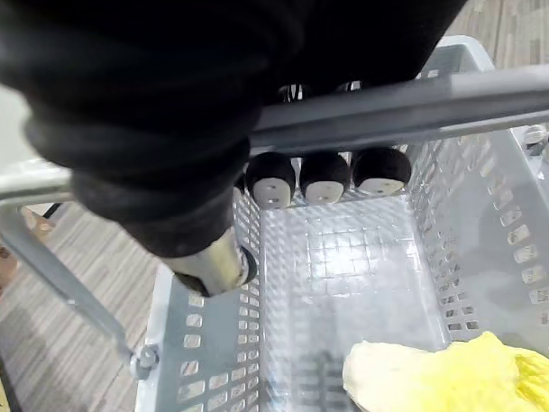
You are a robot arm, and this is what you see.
Q1. Between the point at (487,106) and the point at (477,261), which is nearer the lens?
A1. point at (487,106)

Q2. Kindly provide the distance between the point at (527,146) and the point at (477,261). Answer in millimeters.
A2. 104

Q3. The point at (527,146) closer than the point at (324,314)? Answer yes or no.
A3. Yes.

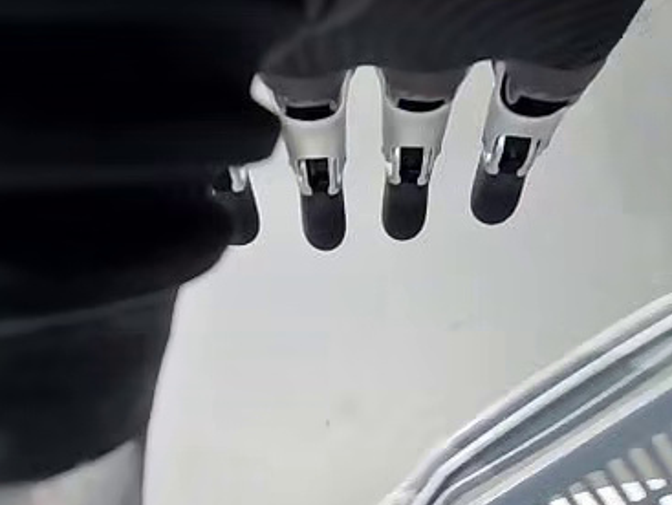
Q4. Between the point at (74,383) and the point at (563,22), which is nearer the lens?
A4. point at (74,383)

Q5. Kindly provide the distance between the point at (96,471) and the point at (74,383). Answer in millimeters.
A5. 13

Q6. The point at (445,88) closer than the point at (303,465)? Answer yes or no.
A6. Yes.

